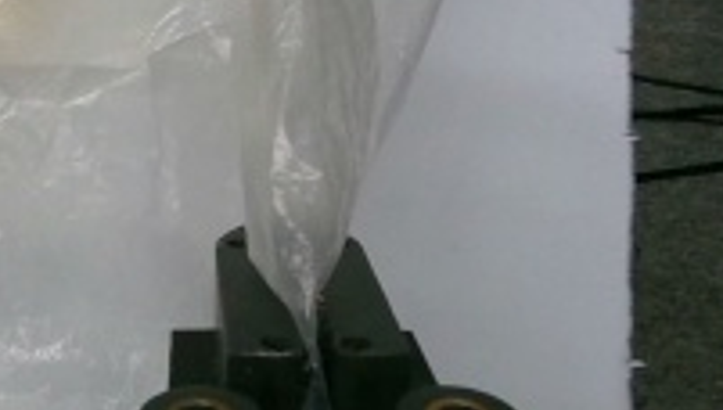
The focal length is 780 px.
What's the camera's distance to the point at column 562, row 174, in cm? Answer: Approx. 16.6 centimeters.
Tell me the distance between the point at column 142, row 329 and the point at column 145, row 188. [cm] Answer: Approx. 2.8 centimeters.
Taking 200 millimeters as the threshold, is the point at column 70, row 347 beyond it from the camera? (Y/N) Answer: N.
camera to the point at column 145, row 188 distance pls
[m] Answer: Approx. 0.129 meters.
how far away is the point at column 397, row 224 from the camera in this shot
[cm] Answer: Approx. 15.5 centimeters.
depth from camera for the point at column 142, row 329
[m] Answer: Approx. 0.111 meters.
